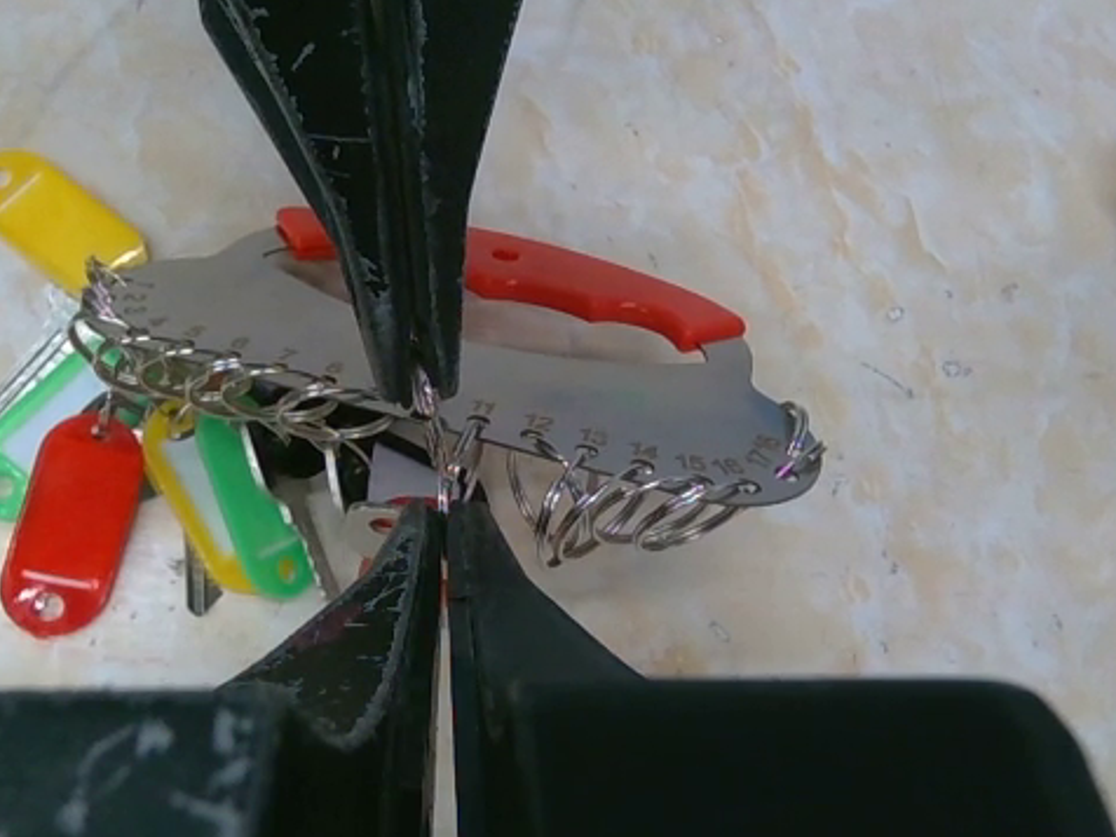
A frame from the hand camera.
**Question:** In the real world, how wide is the red-tagged key near x=78, y=514 (centimetres)? Number only.
**Answer:** 2.2

**Question:** how long the red-tagged key near x=78, y=514 in real life
Give it in centimetres. Number only.
**Answer:** 4.8

**Question:** the depth at the red handle near x=509, y=268 (centimetres)? Number only.
**Answer:** 20.8

